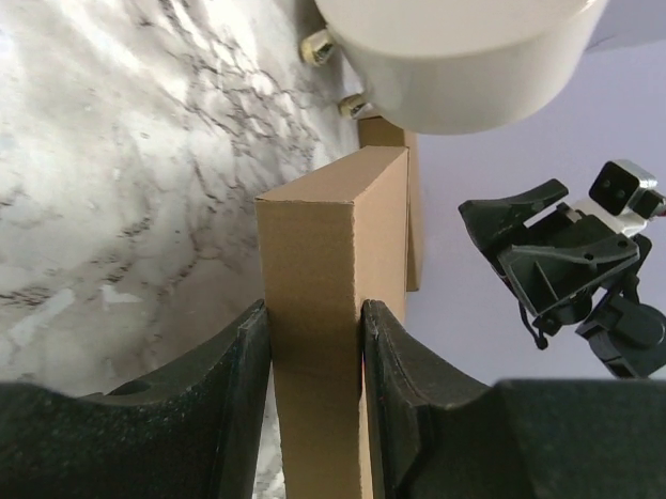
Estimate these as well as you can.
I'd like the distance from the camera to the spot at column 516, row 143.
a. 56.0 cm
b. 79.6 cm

b

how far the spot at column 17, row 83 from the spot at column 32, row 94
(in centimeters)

0.4 cm

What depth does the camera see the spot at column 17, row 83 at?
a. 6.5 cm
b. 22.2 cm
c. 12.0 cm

c

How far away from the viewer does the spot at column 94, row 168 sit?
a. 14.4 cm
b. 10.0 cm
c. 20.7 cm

a

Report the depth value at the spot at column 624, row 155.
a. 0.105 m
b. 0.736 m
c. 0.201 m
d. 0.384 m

b

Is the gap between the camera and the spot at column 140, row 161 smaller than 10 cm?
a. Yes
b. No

b

